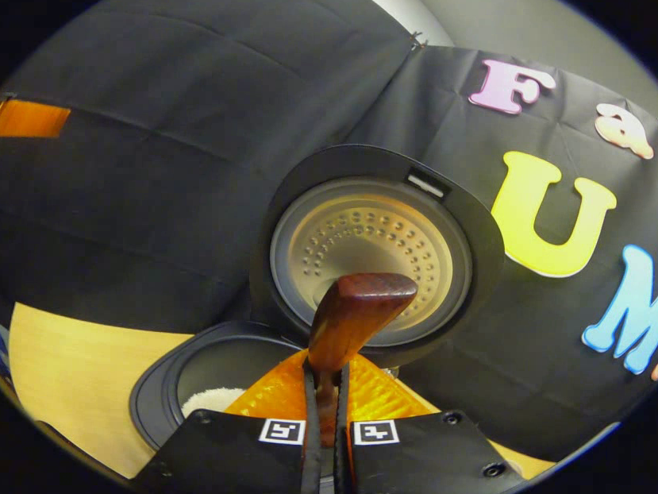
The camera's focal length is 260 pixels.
1. What's the camera depth reading for the surface at (277, 137)? (Unit: cm)
82.8
2. The surface at (239, 100) further away than the spoon seen at (350, 317)? Reply YES or NO.
YES
3. I'm wondering how far the spoon seen at (350, 317) is from the surface at (419, 172). (Unit: cm)
17.2
4. What's the distance to the surface at (269, 399) from the camera position? (Unit: cm)
8.2
5. Is the surface at (410, 73) further back in the scene than the surface at (359, 330)? Reply YES or NO.
YES
6. Measure the surface at (269, 399) to the surface at (359, 330), straight line. (Unit: cm)
5.0
7. The surface at (419, 172) and the surface at (354, 327): which of them is farther from the lens?
surface at (419, 172)
